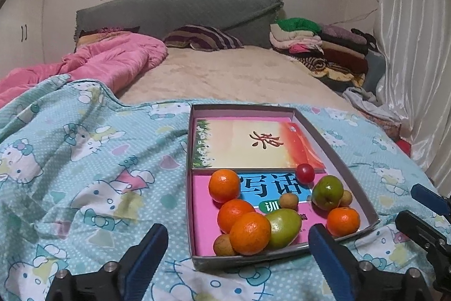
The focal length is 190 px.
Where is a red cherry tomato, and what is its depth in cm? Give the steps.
Location: (305, 172)
Opposite edges: (302, 163), (308, 183)
Span in the image = √((308 - 302)² + (183 - 163)²) = 21 px
Physical span ≈ 2.9 cm
Depth = focal length × physical span / span in the image = 190 × 2.9 / 21 = 26.2 cm
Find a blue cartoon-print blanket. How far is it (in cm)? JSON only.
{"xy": [84, 172], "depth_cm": 22.5}
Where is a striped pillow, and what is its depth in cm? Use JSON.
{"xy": [204, 37], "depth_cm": 114.0}
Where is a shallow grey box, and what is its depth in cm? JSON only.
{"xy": [334, 163], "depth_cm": 29.3}
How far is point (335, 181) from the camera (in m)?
0.220
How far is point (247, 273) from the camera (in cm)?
17.4
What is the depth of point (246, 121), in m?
0.372
